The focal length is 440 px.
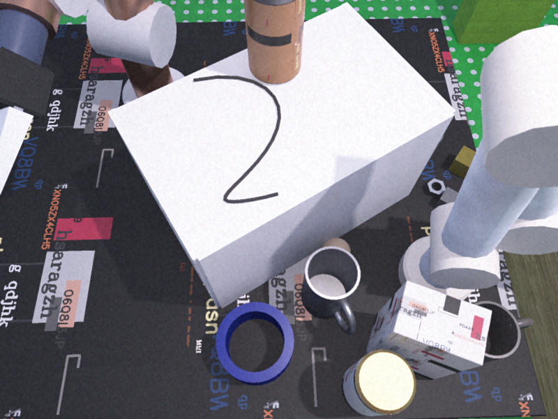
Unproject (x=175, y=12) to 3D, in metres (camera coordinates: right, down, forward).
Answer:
(-0.426, -0.811, 1.821)

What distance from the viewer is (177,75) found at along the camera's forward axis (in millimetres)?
776

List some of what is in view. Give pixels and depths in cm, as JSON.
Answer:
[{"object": "box", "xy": [432, 331], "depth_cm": 45.7}, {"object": "mug", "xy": [330, 281], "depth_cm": 64.6}, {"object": "can", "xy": [379, 384], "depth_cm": 47.5}]

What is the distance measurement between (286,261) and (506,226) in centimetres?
29.3

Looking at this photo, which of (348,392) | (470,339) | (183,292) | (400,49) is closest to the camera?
(470,339)

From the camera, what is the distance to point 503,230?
1.433ft

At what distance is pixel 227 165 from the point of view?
0.50 m

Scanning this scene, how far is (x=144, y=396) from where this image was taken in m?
0.58

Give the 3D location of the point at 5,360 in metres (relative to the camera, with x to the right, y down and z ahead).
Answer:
(-0.372, 0.205, 0.600)

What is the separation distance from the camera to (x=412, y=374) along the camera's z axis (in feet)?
1.57

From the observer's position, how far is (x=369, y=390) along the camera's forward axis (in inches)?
18.59

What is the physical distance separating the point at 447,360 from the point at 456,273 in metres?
0.10

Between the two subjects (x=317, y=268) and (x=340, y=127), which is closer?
(x=340, y=127)

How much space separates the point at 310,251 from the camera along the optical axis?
25.61 inches

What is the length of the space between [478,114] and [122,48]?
53.49 inches

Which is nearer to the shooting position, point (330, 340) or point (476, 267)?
point (476, 267)

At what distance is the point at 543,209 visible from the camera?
42.4cm

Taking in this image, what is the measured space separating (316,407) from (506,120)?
1.432ft
